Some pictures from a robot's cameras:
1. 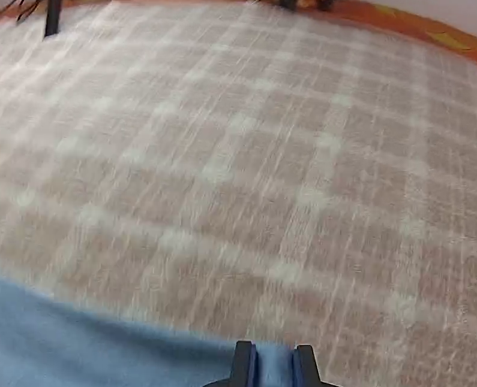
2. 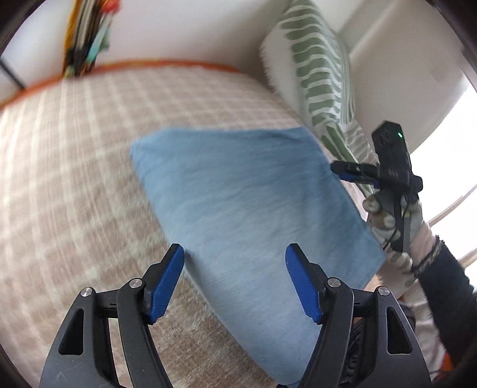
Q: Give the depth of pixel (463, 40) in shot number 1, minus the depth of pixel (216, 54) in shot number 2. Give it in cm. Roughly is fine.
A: -15 cm
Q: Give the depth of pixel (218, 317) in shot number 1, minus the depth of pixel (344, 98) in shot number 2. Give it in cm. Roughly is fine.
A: -50 cm
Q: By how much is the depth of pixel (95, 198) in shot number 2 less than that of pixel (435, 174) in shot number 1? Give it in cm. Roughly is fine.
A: 4 cm
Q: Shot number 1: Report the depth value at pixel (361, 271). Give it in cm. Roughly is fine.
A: 16 cm
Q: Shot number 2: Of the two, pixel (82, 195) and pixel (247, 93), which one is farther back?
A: pixel (247, 93)
